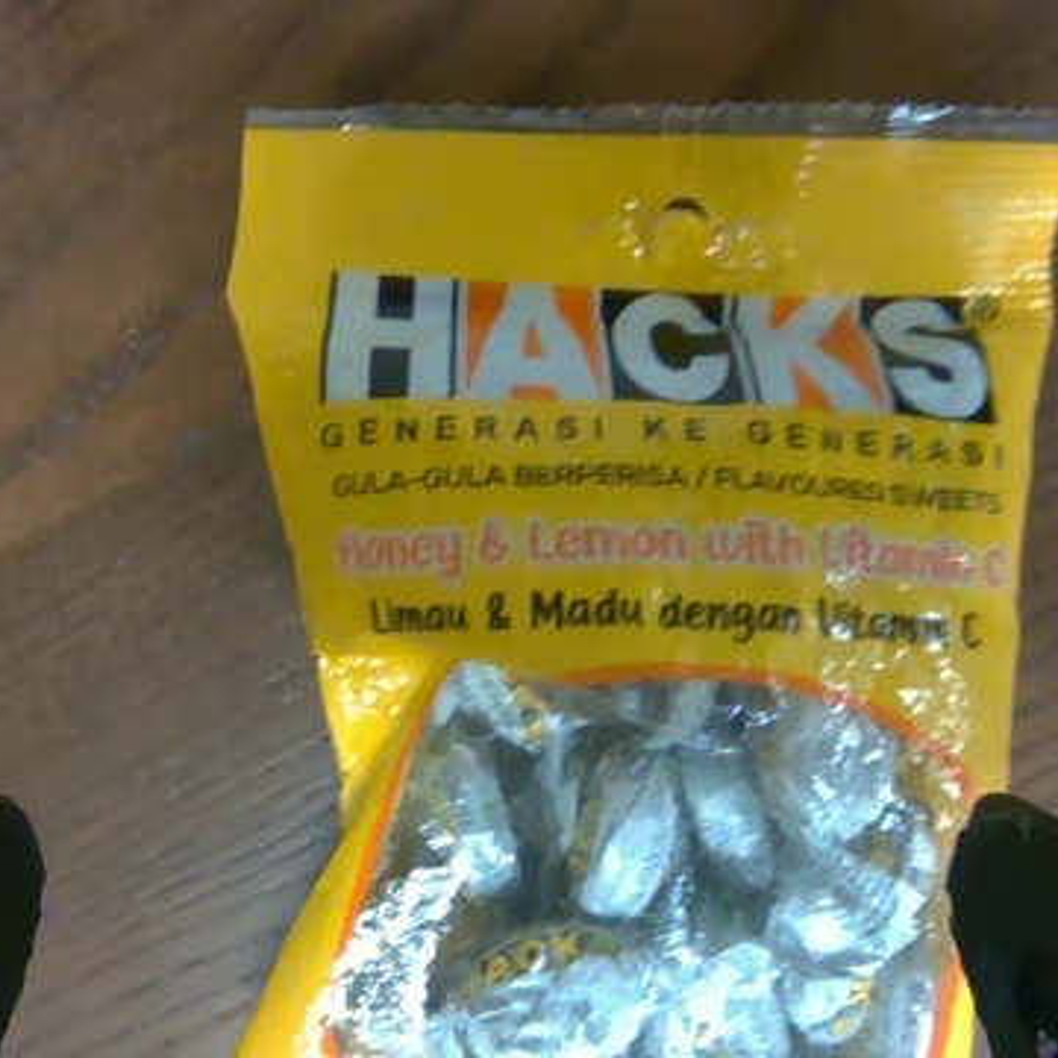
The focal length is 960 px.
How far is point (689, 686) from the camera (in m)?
0.114
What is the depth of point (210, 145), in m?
0.154
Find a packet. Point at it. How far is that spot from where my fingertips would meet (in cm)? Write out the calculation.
Where the fingertips would meet: at (482, 875), depth: about 9.5 cm
Packet: at (648, 333), depth: about 12.1 cm
Ahead = object depth - fingertip depth = 12.1 - 9.5 = 2.6 cm
Right of the fingertips: about 2.1 cm
Down from the fingertips: about -5.9 cm
Total distance = sqrt(ahead^2 + right^2 + down^2) = sqrt(2.6^2 + 2.1^2 + (-5.9)^2) = 6.8 cm
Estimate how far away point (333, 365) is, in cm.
12.1
